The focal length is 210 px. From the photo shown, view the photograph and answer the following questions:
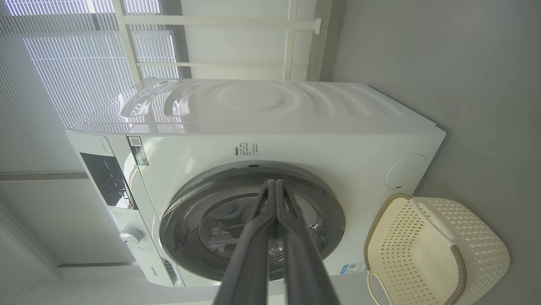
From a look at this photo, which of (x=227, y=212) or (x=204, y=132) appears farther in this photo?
(x=227, y=212)

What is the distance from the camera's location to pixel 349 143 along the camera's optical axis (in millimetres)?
446

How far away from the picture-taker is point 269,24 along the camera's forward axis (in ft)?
3.652

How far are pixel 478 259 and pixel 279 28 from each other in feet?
4.109

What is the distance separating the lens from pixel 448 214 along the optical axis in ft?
1.310

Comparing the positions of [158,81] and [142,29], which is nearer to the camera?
[158,81]

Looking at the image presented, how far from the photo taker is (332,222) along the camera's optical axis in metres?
0.523

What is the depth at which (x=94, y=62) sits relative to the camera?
48.02 inches

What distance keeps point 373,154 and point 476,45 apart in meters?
0.305

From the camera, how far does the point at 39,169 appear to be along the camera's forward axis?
5.161ft

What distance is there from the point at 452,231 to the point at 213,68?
1.322 meters

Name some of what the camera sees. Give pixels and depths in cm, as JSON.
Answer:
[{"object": "door", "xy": [333, 216], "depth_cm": 50.9}]

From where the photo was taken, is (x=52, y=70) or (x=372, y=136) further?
(x=52, y=70)

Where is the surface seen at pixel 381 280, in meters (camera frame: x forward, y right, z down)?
(0.559, 0.313, 0.305)

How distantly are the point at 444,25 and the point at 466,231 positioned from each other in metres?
0.480

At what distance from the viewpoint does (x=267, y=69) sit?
4.158ft

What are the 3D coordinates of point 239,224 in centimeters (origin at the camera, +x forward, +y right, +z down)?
(55.5, -7.6, 14.7)

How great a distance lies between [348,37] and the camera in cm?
93.3
